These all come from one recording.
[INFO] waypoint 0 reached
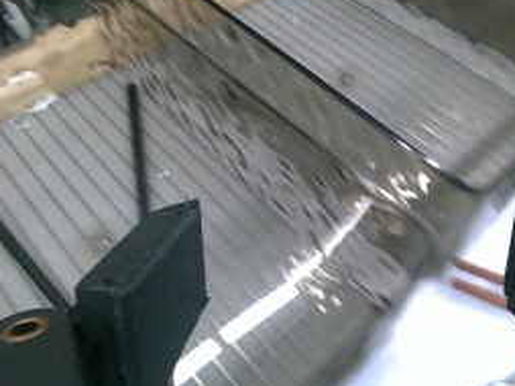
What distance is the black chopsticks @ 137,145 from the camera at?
Approx. 26.6 cm

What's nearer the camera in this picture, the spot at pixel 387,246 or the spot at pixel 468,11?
The spot at pixel 387,246

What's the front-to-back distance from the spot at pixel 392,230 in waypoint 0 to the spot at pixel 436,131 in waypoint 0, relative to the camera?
Approx. 10.6 cm

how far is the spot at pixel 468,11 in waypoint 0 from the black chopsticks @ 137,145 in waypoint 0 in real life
Approx. 22.4 cm

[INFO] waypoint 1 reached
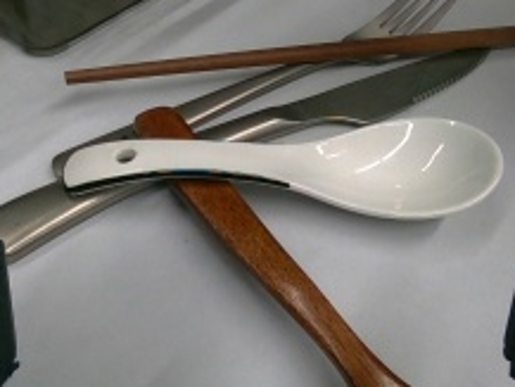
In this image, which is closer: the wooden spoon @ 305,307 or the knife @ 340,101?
The wooden spoon

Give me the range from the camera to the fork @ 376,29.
Approx. 24.5 cm

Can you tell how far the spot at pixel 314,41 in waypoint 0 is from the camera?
Approx. 31.3 cm

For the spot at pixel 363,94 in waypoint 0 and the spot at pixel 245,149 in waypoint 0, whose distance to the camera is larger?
The spot at pixel 363,94 in waypoint 0

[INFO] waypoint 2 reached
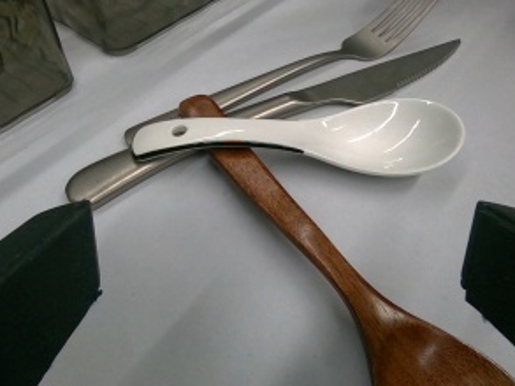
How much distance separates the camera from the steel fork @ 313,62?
Approx. 20.5 cm

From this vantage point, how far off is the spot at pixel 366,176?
Approx. 16.6 cm

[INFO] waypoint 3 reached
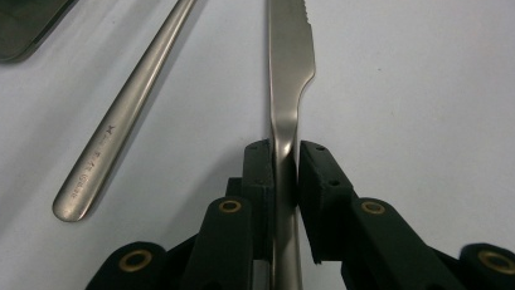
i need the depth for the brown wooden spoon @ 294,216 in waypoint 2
Approx. 13.4 cm

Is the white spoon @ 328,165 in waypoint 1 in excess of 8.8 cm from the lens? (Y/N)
Y

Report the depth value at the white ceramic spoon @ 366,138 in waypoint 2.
Approx. 16.2 cm

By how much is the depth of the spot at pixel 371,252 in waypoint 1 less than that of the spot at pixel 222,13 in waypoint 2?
6.9 cm

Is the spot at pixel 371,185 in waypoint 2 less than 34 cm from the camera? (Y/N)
Y

